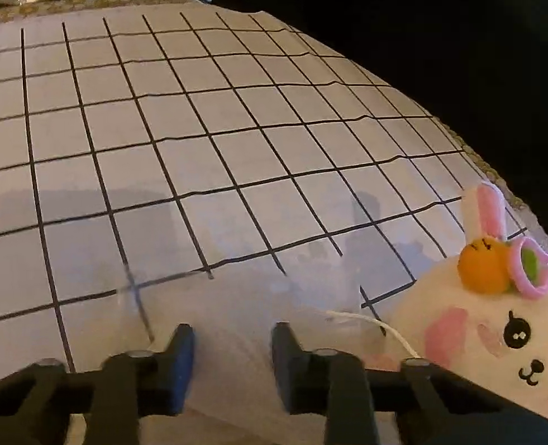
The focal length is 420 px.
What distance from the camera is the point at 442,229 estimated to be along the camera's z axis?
28.4 cm

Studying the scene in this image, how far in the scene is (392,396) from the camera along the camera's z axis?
90mm

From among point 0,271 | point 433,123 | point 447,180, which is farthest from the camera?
point 433,123

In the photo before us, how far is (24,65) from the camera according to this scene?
0.872ft

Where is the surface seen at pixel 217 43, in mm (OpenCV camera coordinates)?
(-48, -162, 349)

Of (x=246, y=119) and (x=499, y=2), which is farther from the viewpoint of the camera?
(x=499, y=2)

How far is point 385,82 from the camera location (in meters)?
0.401

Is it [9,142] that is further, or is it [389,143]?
[389,143]

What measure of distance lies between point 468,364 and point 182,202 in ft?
0.552

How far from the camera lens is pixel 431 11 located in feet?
1.238

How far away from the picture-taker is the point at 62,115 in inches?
9.64

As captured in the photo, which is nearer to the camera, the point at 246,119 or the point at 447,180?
the point at 246,119

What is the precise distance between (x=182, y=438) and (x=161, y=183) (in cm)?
14.3

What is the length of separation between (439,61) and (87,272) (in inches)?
15.07

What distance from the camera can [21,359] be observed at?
0.495 ft

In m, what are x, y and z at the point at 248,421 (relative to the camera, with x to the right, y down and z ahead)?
(-0.009, 0.080, 0.156)

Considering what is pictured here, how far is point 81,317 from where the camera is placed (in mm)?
172

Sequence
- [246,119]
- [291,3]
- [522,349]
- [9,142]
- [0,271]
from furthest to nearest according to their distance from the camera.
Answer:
[291,3]
[246,119]
[9,142]
[0,271]
[522,349]

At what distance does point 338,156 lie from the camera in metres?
0.298

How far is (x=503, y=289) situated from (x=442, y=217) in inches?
6.04

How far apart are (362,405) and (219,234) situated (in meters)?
0.159

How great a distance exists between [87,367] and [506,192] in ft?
1.193

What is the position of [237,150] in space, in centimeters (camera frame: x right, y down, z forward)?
(-2.3, -4.7, 27.0)
